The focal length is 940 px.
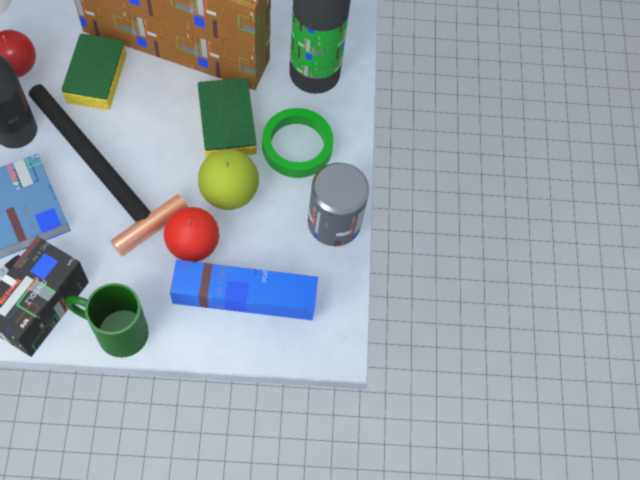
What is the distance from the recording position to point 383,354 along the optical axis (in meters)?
2.093

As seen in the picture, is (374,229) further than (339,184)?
Yes

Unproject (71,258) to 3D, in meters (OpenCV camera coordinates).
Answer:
(-0.310, 0.023, 1.168)

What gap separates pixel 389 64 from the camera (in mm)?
2411

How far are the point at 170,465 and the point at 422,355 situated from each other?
0.599 meters

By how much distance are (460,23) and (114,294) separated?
1.593 meters

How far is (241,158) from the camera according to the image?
1.243 meters

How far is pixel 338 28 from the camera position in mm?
1244

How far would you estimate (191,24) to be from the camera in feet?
4.191

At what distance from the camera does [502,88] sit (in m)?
2.402

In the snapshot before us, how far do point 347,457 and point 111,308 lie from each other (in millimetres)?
938

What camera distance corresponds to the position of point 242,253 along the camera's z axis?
1.264 m

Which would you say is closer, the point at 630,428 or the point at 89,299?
the point at 89,299

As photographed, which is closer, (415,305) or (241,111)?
(241,111)

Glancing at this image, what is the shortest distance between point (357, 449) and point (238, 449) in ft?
0.833

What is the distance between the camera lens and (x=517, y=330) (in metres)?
2.135

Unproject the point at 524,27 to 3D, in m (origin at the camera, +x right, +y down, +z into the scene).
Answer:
(0.543, -0.564, 2.486)
